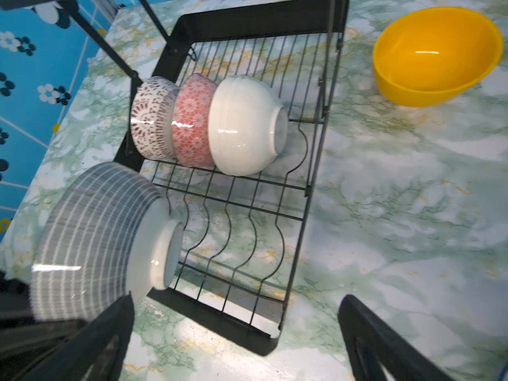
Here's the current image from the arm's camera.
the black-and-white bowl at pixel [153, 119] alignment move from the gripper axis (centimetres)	10 to the left; 4 up
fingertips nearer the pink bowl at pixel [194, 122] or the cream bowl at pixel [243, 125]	cream bowl
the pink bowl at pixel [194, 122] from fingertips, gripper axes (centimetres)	4 to the left; 4 up; 19 forward
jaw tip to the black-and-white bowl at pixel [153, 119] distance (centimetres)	25
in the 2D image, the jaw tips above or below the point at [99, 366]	above
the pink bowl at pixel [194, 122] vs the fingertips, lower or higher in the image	higher
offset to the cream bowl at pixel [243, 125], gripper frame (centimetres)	1 to the right; 4 up; 16 forward
